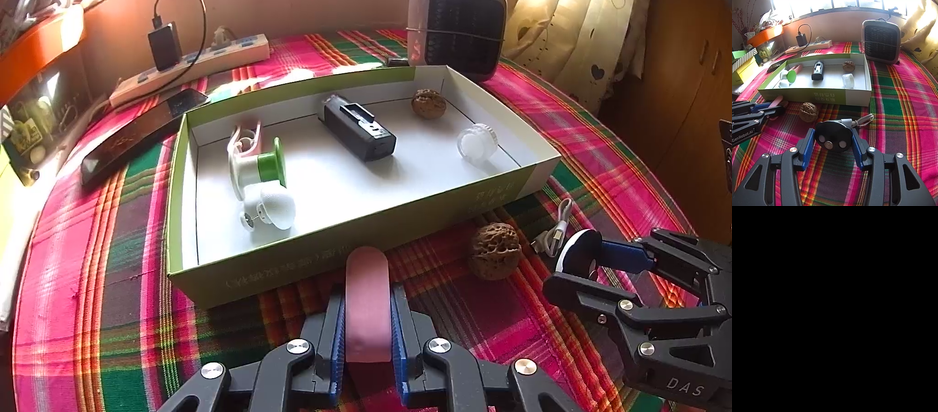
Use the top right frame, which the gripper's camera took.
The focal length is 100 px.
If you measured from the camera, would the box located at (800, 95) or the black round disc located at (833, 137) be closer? the black round disc
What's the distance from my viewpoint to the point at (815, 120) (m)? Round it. about 0.15 metres
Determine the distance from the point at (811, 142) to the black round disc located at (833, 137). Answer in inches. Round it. about 1 inch
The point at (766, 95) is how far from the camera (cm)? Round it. about 18 centimetres
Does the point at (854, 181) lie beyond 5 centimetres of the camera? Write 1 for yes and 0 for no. 1
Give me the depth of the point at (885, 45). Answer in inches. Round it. about 8 inches
